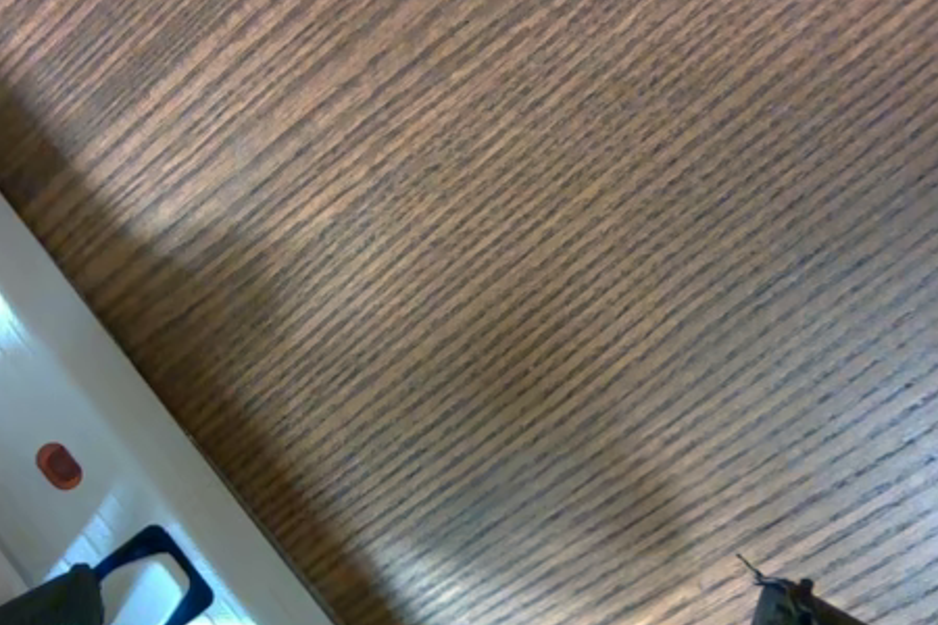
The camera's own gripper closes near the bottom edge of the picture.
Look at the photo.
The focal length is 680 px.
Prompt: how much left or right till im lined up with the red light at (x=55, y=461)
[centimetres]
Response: 5.7 centimetres to the left

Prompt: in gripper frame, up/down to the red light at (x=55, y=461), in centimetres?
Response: 1.5 centimetres up

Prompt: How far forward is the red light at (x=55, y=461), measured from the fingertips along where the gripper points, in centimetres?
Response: around 1.5 centimetres

